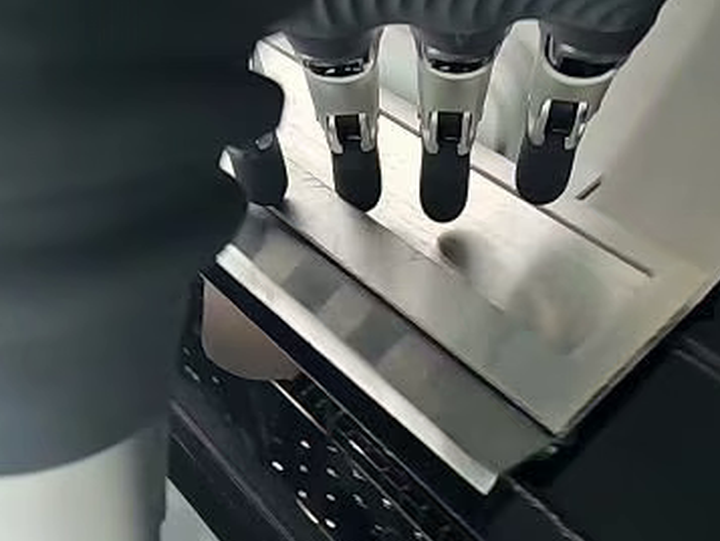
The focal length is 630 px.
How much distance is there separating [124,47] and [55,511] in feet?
0.171

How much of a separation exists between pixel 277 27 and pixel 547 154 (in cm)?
10.4

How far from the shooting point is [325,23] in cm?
8.6

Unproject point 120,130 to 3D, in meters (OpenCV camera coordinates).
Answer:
(-0.019, -0.011, 0.053)

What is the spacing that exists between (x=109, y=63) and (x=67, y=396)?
33 mm

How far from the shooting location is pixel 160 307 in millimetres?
66

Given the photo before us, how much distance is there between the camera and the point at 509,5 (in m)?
0.082

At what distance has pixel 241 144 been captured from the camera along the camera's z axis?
0.215 ft

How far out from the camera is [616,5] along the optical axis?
8.3 centimetres

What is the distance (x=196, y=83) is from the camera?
0.056m

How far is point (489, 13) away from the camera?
8.3 cm

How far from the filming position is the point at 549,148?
0.152 meters

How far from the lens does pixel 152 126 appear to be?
0.180 ft

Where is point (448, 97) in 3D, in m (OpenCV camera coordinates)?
(0.021, -0.039, 0.146)

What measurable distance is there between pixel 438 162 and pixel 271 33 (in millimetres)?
99

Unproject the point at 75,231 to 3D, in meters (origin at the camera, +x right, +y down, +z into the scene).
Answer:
(-0.024, -0.003, 0.055)

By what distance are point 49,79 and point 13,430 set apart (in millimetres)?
36
